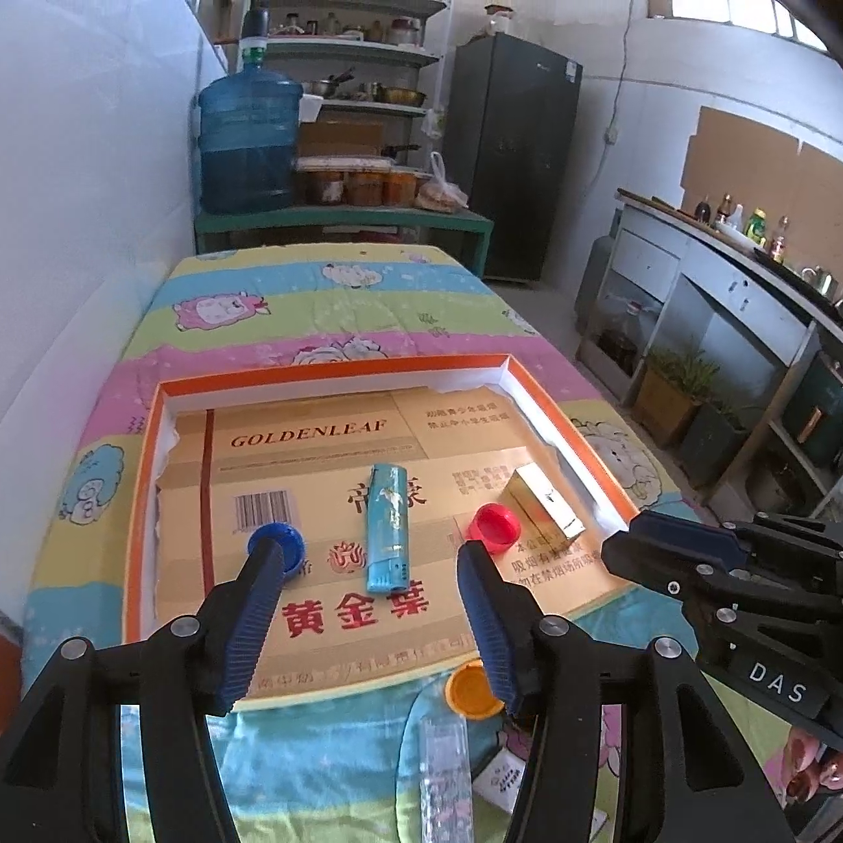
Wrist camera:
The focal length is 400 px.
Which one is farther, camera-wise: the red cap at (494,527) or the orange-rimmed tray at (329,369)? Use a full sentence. Out of the red cap at (494,527) and the orange-rimmed tray at (329,369), the one further from the camera is the orange-rimmed tray.
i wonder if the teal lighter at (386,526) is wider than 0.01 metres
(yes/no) Yes.
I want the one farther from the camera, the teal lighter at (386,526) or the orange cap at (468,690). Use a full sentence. Given the teal lighter at (386,526) and the orange cap at (468,690), the farther one from the lens is the teal lighter.
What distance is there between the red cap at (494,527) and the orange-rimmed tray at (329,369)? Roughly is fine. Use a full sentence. Going straight from the red cap at (494,527) to the orange-rimmed tray at (329,369) covers 0.17 metres.
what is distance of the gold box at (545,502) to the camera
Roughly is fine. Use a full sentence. In camera coordinates, the gold box at (545,502) has a depth of 0.24 metres.
